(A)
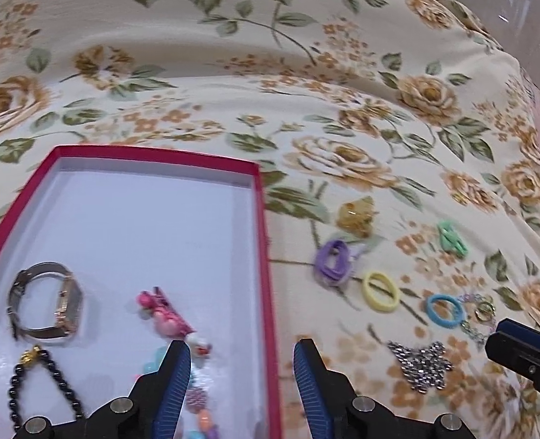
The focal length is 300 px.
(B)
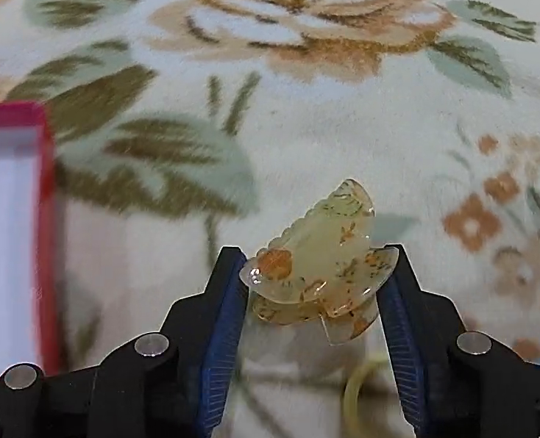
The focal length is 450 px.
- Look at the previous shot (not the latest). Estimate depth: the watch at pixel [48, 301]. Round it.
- about 0.17 meters
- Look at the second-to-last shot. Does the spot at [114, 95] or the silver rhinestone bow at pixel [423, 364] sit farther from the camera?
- the spot at [114, 95]
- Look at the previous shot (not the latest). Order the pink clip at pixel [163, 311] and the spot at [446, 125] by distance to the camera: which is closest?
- the pink clip at pixel [163, 311]
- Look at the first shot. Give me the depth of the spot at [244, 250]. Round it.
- about 0.25 meters
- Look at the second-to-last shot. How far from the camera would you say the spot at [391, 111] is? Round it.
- about 0.59 meters
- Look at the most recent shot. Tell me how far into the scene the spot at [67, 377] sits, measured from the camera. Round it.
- about 0.08 meters
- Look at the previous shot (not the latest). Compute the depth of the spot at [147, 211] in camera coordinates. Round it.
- about 0.25 meters
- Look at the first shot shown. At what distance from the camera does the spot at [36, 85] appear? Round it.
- about 0.35 meters
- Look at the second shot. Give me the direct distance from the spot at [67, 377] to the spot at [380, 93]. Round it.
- about 0.18 meters
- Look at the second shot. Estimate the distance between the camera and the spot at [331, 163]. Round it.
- about 0.19 meters
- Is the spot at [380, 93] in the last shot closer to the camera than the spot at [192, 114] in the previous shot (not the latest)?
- yes
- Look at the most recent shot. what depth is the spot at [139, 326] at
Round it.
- about 0.15 meters
